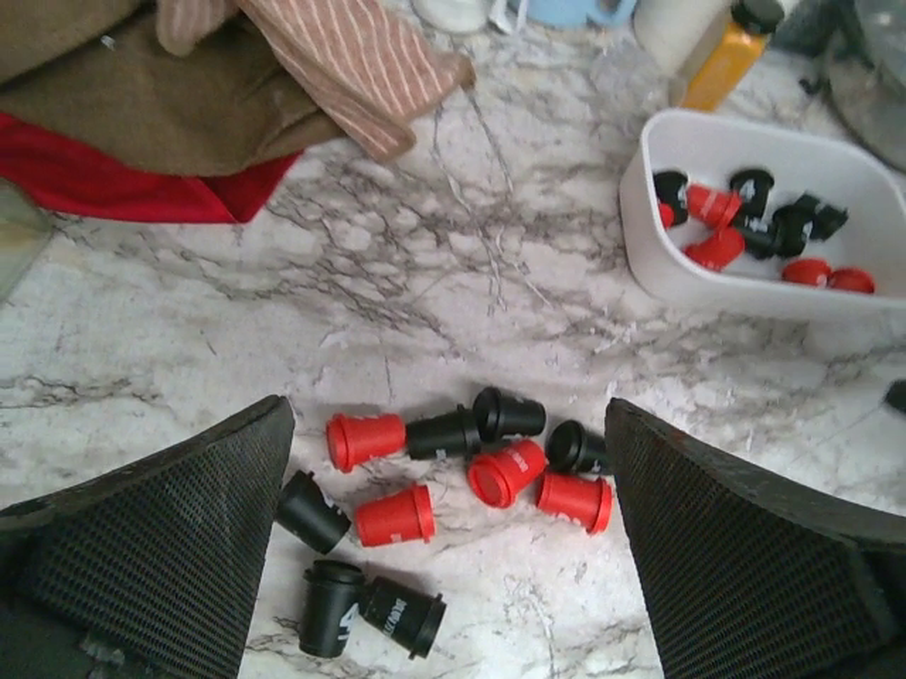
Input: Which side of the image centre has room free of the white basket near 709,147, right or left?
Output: left
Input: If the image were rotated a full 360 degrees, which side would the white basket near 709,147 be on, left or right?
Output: right
